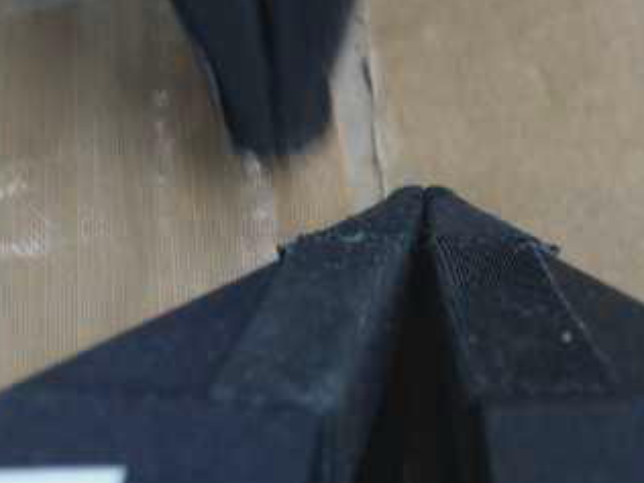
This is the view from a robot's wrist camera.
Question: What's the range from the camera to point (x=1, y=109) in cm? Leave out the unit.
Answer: 18.0

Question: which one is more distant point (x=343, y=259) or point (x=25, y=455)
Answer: point (x=343, y=259)

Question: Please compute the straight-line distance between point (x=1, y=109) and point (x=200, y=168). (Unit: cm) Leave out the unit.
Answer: 3.2

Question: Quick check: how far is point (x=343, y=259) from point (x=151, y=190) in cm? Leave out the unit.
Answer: 6.1

